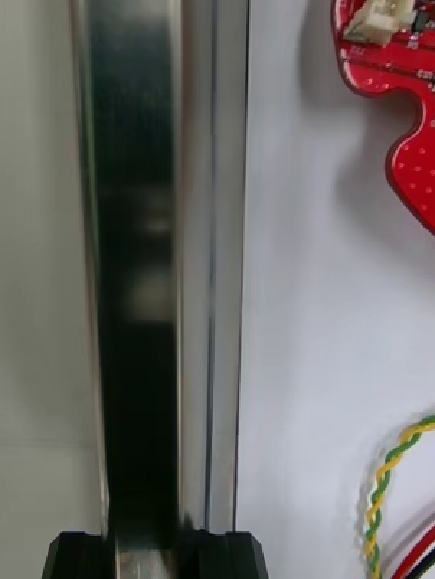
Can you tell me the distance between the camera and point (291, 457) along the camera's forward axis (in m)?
0.119

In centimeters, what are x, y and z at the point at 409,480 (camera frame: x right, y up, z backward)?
(4.0, -4.0, -12.4)

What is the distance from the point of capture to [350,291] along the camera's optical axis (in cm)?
10.8

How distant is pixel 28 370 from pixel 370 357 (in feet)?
0.216

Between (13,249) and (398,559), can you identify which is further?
(398,559)

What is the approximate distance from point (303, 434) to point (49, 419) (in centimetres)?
5.1

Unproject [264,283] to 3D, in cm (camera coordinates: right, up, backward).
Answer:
(0.8, 0.1, -10.5)

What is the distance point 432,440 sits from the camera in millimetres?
120

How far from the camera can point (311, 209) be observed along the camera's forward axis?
102 mm

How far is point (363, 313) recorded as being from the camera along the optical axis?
0.359ft

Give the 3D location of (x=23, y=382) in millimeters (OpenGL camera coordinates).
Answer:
(-38, -18, -108)

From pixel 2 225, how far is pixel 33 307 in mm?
16

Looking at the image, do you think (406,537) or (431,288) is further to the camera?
(406,537)

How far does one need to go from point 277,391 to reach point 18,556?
0.072 metres

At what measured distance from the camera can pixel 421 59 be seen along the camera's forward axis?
90mm

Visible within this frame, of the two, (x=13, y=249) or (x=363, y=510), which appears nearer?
(x=13, y=249)

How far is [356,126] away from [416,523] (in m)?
0.086

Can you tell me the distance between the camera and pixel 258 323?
10.8 cm

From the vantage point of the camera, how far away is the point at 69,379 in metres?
0.108

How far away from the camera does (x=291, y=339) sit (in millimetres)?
109
